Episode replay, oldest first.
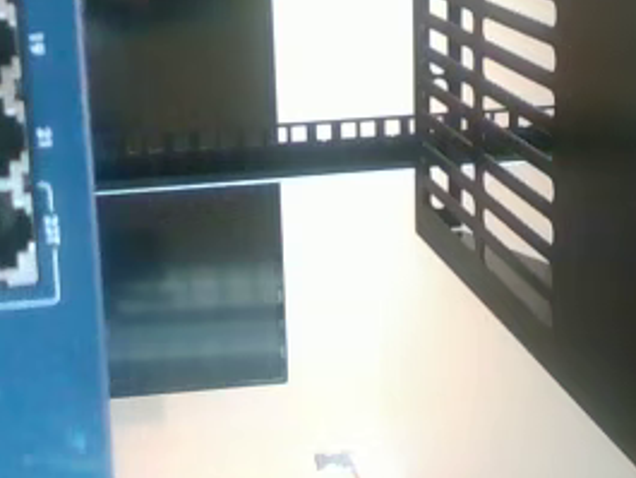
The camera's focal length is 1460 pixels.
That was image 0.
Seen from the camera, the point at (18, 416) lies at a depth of 23 centimetres.
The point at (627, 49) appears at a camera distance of 41 centimetres.
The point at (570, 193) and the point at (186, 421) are 288 centimetres apart.
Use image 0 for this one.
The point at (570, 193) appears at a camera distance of 46 centimetres.
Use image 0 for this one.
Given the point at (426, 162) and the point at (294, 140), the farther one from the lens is the point at (294, 140).
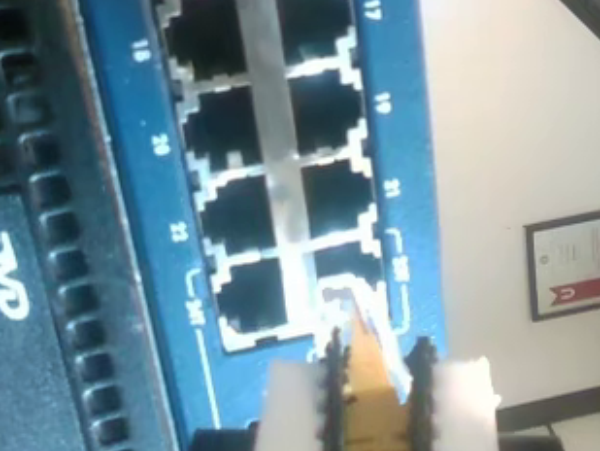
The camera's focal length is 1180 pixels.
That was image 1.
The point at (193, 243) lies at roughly 17 centimetres from the camera.
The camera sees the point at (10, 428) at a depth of 17 centimetres.
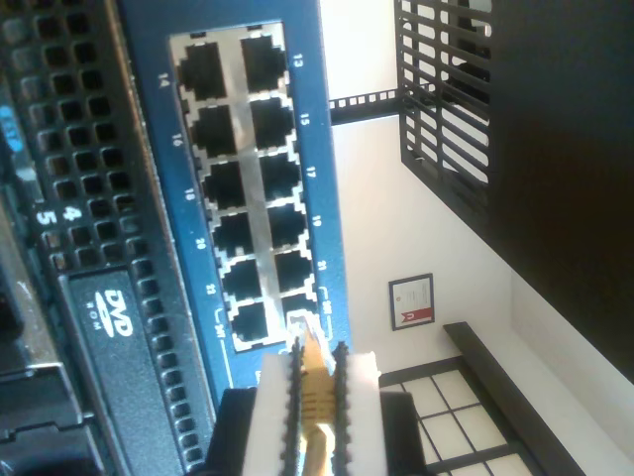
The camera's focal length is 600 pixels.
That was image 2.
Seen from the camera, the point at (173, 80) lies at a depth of 14 centimetres.
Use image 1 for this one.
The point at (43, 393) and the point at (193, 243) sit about 3 centimetres from each other.
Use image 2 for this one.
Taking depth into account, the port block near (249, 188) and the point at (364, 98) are 80 centimetres apart.
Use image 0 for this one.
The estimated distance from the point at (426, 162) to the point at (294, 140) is 34 centimetres.
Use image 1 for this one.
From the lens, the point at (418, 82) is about 17 centimetres away.
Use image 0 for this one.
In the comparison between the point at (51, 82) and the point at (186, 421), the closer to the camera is the point at (51, 82).
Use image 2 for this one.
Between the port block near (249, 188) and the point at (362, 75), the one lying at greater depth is the point at (362, 75).
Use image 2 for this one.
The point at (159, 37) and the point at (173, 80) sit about 1 centimetre from each other.
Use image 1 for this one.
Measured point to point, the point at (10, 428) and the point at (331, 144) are 6 centimetres apart.
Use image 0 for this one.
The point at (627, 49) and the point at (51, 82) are 23 centimetres apart.
